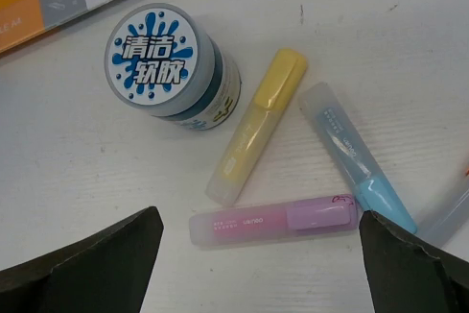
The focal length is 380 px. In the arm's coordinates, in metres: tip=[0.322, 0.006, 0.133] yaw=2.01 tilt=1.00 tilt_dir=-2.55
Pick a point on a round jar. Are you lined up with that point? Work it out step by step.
Round jar: pixel (167, 70)
Spot straight below the gripper: (301, 217)
Offset right in the image ≈ -0.069 m
Offset up in the image ≈ 0.084 m
Image right, in the arm's axes = (cos(yaw), sin(yaw)) = (cos(2.01), sin(2.01)) = (-0.425, 0.905)
Image up, in the arm's axes = (-sin(yaw), cos(yaw)) = (-0.905, -0.425)
Move = offset right × image right + offset up × image up = -0.069 × (-0.425, 0.905) + 0.084 × (-0.905, -0.425) = (-0.047, -0.098) m
New position = tip + move = (0.322, 0.006) + (-0.047, -0.098) = (0.275, -0.092) m
Length of the move = √((-0.047)² + (-0.098)²) = 0.109 m
Lined up (within 0.02 m)? 0.109 ≥ 0.02, so no
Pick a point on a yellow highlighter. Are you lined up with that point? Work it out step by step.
Yellow highlighter: pixel (278, 85)
Spot straight below the gripper: (301, 217)
Offset right in the image ≈ -0.015 m
Offset up in the image ≈ 0.088 m
Image right, in the arm's axes = (cos(yaw), sin(yaw)) = (cos(2.01), sin(2.01)) = (-0.425, 0.905)
Image up, in the arm's axes = (-sin(yaw), cos(yaw)) = (-0.905, -0.425)
Move = offset right × image right + offset up × image up = -0.015 × (-0.425, 0.905) + 0.088 × (-0.905, -0.425) = (-0.073, -0.051) m
New position = tip + move = (0.322, 0.006) + (-0.073, -0.051) = (0.249, -0.045) m
Length of the move = √((-0.073)² + (-0.051)²) = 0.089 m
Lined up (within 0.02 m)? 0.089 ≥ 0.02, so no
